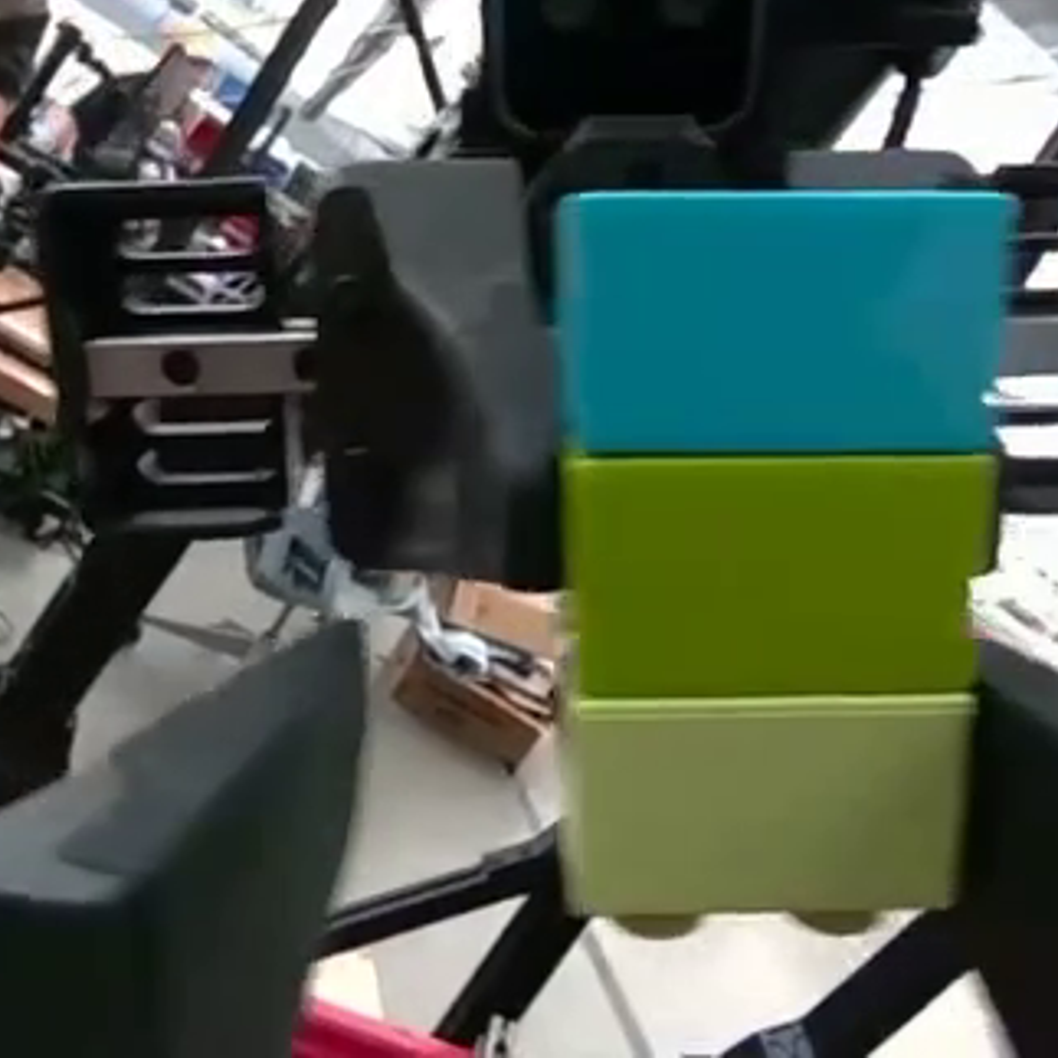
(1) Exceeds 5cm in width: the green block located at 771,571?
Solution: No
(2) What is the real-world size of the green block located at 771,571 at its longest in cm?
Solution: 3.3cm
